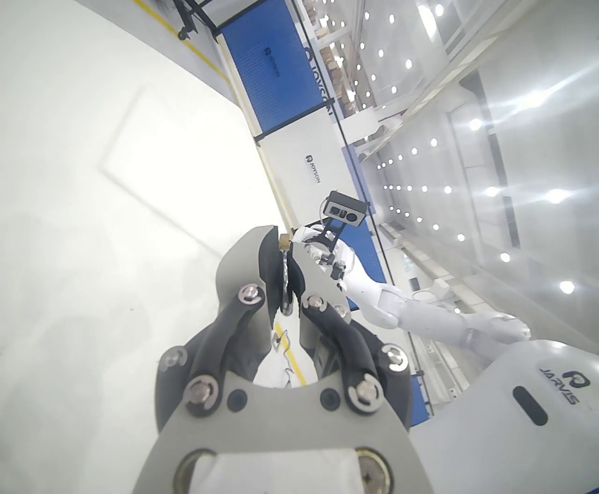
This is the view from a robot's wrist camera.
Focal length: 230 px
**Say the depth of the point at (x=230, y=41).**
289.9 centimeters

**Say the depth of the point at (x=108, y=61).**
26.7 centimeters

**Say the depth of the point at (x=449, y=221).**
567.2 centimeters

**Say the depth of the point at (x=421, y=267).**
634.7 centimeters

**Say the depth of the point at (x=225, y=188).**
47.9 centimeters

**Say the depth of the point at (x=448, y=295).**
572.3 centimeters

